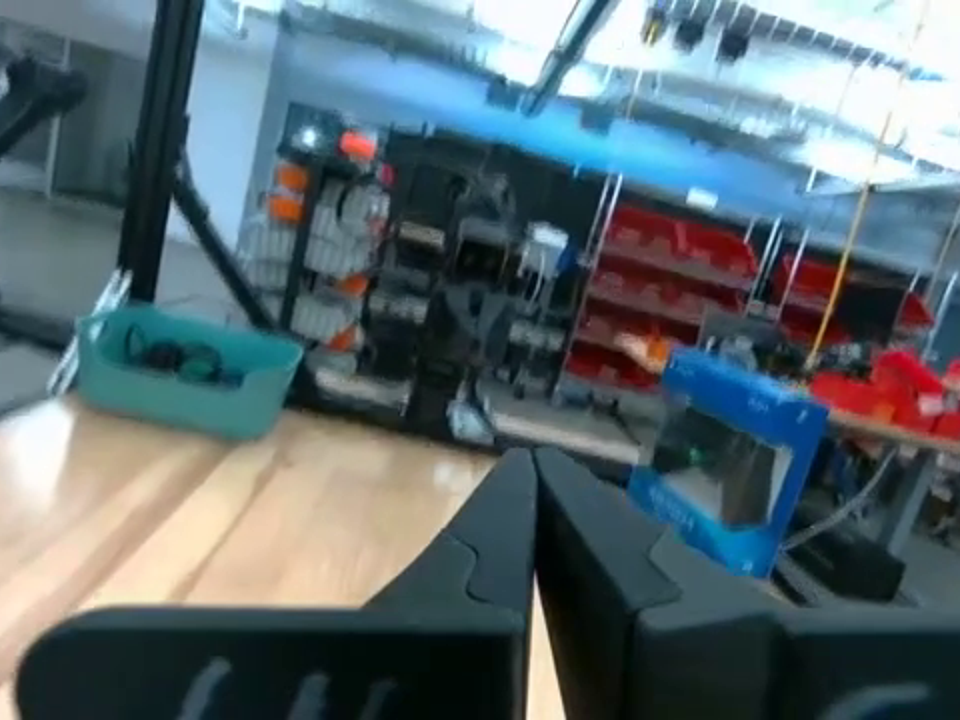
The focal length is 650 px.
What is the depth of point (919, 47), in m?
3.571
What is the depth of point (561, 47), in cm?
425.9
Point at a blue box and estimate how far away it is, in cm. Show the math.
Position in the image: (717, 483)
Edge pixels: (658, 438), (799, 493)
Size in the image = √((799 - 658)² + (493 - 438)²) = 151 px
Actual size ≈ 15.0 cm
Distance = focal length · actual size / size in the image = 650 · 15.0 / 151 = 64.6 cm
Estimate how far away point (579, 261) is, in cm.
395.2
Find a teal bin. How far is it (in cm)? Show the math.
Position in the image: (233, 413)
Edge pixels: (78, 347), (285, 394)
Size in the image = √((285 - 78)² + (394 - 347)²) = 212 px
Actual size ≈ 18.6 cm
Distance = focal length · actual size / size in the image = 650 · 18.6 / 212 = 57.0 cm
